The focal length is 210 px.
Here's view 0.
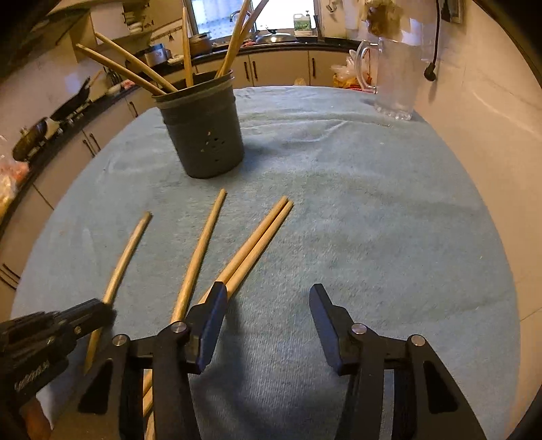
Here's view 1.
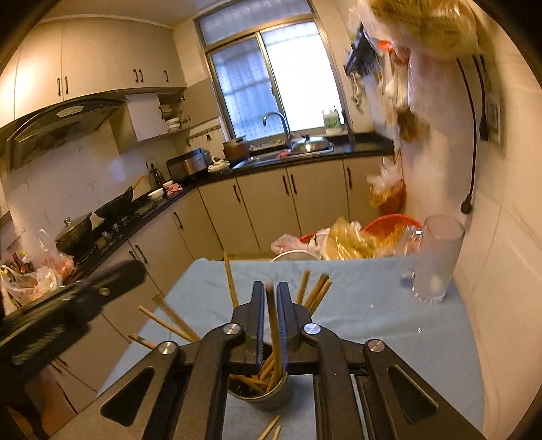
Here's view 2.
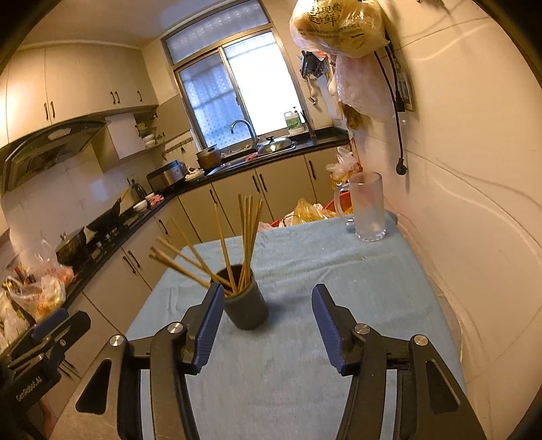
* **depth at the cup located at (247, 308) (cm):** 33.3
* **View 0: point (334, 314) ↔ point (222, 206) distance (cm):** 13.5
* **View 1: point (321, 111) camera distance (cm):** 155.5
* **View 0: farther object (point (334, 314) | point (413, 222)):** point (413, 222)
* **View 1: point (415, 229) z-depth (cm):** 28.9
